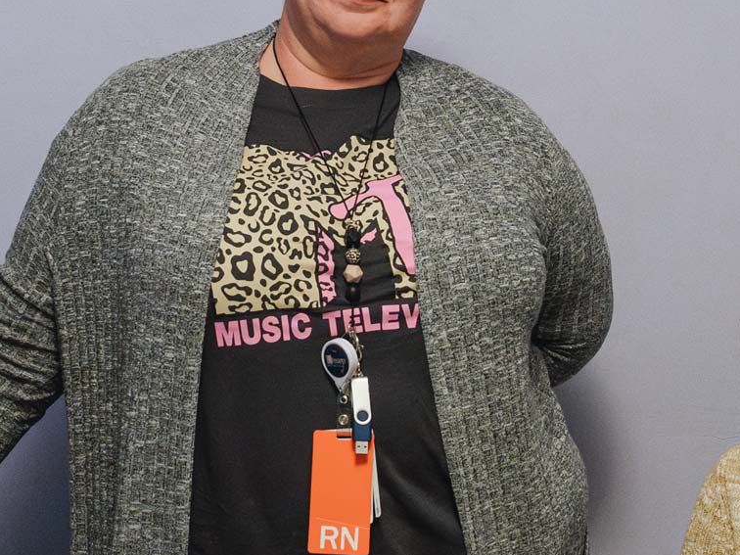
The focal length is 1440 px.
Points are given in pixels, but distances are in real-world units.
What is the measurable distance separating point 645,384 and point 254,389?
0.92 m

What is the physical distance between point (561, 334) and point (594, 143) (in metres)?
0.48

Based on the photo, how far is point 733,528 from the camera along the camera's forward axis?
1.65 meters

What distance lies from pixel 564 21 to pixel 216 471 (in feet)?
3.45

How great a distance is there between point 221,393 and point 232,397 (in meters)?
0.02

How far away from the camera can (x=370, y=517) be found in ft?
5.77

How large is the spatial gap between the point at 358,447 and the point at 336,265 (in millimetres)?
229

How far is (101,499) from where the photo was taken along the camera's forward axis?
6.22 feet

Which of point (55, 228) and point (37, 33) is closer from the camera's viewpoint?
point (55, 228)

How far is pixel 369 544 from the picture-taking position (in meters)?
1.77

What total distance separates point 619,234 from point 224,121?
0.85 metres

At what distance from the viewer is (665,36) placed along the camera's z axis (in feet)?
7.98

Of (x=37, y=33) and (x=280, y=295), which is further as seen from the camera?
(x=37, y=33)

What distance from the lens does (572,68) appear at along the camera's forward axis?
2.43 meters

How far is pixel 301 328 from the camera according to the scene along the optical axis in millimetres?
1788

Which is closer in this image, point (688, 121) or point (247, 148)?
point (247, 148)

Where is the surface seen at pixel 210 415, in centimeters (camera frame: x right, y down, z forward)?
(-20, 17, 180)

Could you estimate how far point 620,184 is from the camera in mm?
2445

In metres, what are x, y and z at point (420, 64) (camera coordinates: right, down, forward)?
(0.07, -0.30, 2.04)

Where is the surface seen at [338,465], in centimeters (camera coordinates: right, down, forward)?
(-4, 23, 175)

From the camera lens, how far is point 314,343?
5.87 ft
